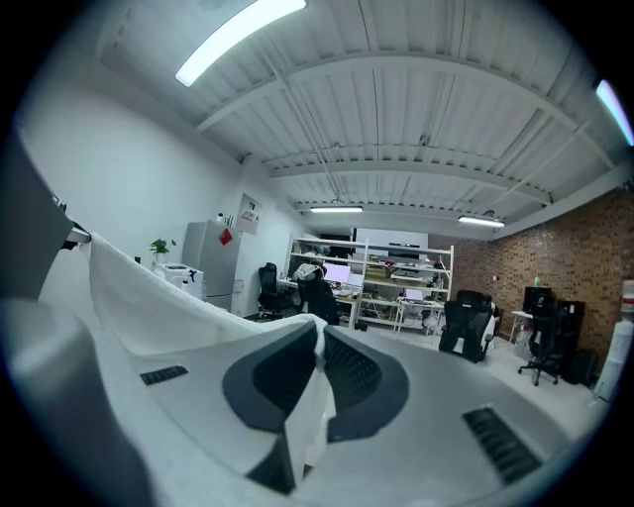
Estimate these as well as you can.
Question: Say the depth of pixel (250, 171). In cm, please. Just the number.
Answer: 214.4

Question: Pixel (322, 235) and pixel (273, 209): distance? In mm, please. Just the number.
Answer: 2686

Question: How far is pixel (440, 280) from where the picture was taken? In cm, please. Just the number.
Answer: 276.8

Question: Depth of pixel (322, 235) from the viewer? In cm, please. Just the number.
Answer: 531.5

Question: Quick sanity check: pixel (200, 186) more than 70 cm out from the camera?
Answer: yes

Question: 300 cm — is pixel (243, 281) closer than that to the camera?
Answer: yes

